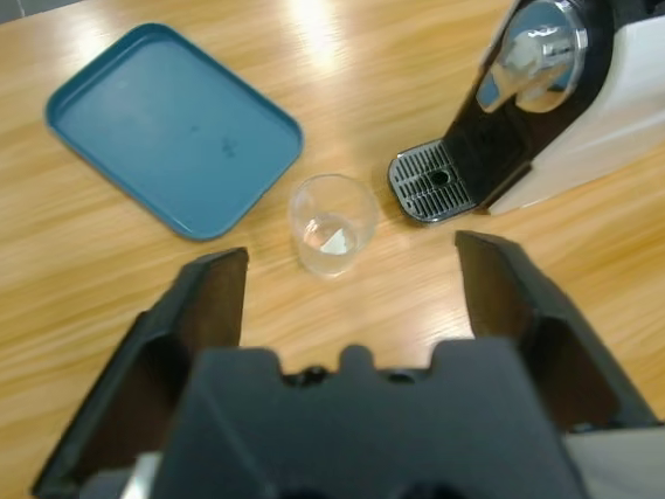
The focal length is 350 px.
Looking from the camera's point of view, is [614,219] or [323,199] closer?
[323,199]

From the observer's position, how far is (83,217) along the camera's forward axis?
352 millimetres

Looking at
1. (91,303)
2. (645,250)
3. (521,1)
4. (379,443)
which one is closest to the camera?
(379,443)

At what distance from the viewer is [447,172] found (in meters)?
0.365

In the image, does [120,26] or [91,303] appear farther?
[120,26]

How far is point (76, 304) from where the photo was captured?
0.327 m

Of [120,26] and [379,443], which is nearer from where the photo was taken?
[379,443]

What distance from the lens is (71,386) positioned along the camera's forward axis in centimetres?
30.5

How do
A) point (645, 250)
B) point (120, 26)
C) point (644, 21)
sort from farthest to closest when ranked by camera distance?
point (120, 26) > point (645, 250) > point (644, 21)

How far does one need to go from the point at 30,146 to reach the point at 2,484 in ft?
1.038

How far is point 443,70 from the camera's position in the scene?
1.417 ft

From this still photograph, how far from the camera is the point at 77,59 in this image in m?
0.405

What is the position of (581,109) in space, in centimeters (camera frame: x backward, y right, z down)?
(-21.5, 15.5, -8.7)

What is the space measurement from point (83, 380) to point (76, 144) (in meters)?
0.236

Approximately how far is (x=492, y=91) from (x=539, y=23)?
43 millimetres

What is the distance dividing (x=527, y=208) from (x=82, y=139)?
480mm

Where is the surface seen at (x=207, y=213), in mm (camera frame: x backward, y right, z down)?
(-360, -126, -36)

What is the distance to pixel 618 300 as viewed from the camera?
0.356m

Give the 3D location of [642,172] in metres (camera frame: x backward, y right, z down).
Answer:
(-0.406, 0.375, -0.094)

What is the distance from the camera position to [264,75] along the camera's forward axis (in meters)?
0.414

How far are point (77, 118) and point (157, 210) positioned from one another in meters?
0.139

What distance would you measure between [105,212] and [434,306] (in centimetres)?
34.0

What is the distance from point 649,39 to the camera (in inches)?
7.24
